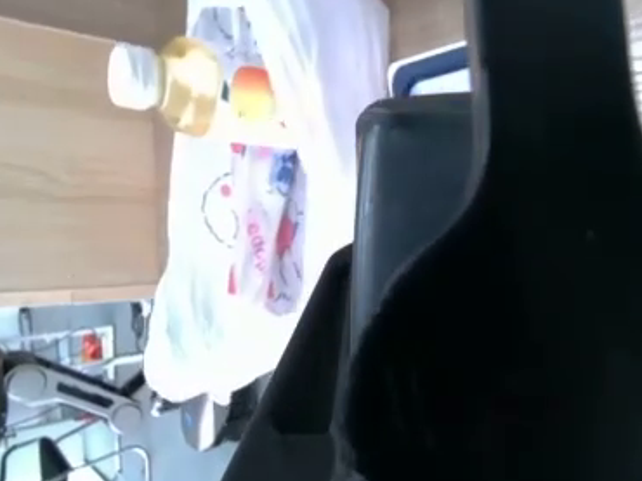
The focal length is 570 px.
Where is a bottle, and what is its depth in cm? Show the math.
Location: (174, 82)
Edges: (190, 135), (216, 56)
Apparent size = √((216 - 190)² + (135 - 56)²) = 83 px
Physical size ≈ 5.7 cm
Distance from the camera = focal length · physical size / apparent size = 570 · 5.7 / 83 = 39.1 cm
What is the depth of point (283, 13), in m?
0.372
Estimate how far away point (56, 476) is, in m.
2.920
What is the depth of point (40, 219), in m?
0.720
